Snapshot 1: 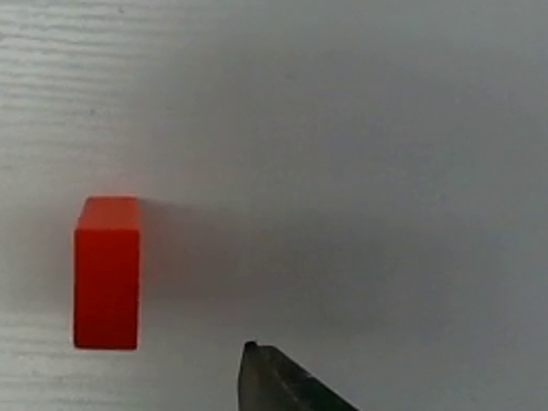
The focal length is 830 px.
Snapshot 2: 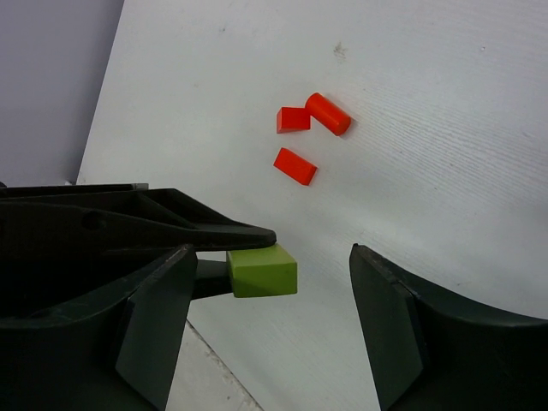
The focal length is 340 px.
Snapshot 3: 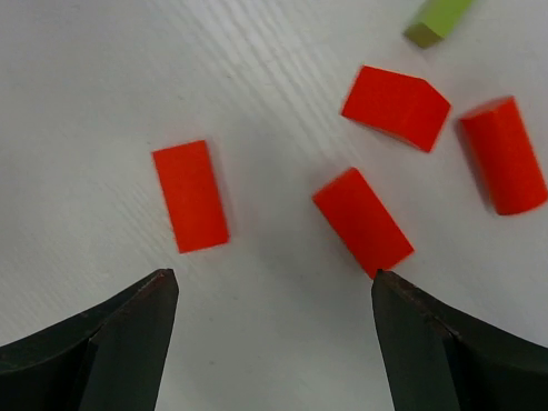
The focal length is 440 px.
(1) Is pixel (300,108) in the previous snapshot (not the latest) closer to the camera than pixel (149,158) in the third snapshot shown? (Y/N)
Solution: N
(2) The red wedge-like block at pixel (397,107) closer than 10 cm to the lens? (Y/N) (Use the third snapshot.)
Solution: N
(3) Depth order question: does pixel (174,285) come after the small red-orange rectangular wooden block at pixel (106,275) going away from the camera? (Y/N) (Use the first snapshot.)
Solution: Y
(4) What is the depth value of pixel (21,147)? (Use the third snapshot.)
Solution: around 20.9 cm
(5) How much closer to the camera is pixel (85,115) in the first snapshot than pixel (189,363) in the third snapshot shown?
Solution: 3.0 cm
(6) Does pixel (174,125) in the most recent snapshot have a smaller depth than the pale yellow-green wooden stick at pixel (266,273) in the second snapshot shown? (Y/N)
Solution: N
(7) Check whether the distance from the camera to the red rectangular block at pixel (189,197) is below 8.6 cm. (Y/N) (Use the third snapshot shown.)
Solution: N
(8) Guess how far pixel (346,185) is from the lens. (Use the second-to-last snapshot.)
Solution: around 37.2 cm
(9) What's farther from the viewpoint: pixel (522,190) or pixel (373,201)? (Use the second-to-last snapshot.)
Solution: pixel (373,201)
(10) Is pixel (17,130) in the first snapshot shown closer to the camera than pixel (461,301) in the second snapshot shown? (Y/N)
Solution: N
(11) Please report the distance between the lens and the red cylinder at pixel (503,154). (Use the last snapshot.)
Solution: around 19.1 cm
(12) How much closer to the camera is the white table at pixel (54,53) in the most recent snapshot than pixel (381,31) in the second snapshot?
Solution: 14.5 cm
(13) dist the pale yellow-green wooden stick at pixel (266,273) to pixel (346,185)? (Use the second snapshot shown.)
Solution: around 25.7 cm
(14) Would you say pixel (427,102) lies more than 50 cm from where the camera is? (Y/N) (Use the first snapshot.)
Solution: N
